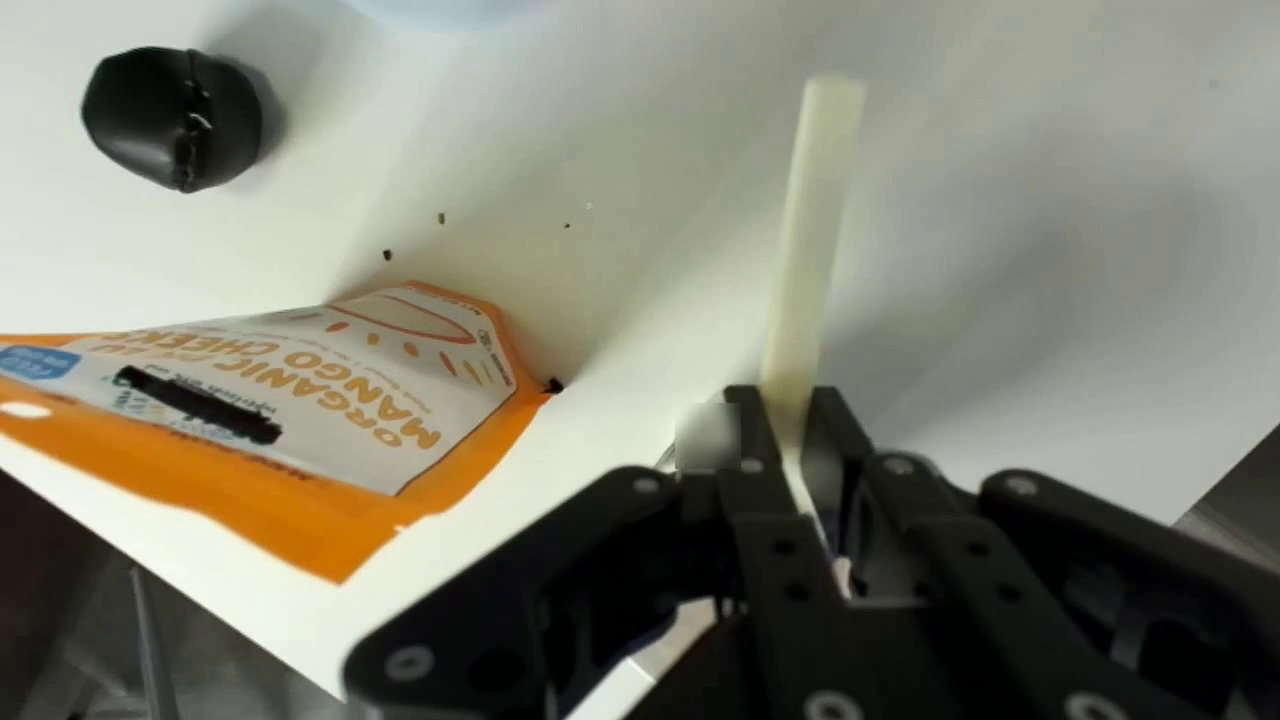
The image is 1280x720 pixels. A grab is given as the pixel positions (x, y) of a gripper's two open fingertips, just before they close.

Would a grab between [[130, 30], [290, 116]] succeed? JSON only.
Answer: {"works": true}

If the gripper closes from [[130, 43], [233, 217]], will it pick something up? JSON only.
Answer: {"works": true}

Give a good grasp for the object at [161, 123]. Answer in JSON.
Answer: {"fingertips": [[187, 23], [206, 216]]}

